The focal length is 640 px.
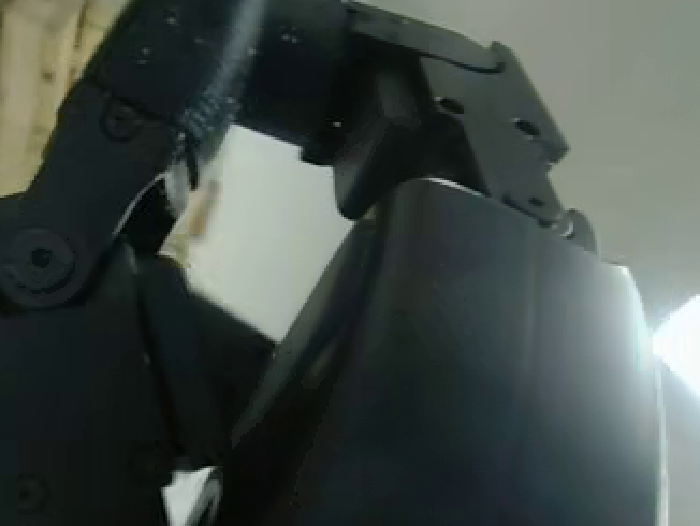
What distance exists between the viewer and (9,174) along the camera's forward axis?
3068 mm

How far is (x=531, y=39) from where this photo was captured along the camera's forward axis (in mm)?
3816

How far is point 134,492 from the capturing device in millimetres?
71

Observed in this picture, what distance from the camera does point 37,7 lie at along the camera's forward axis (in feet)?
9.147

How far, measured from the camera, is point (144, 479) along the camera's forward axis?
72 millimetres
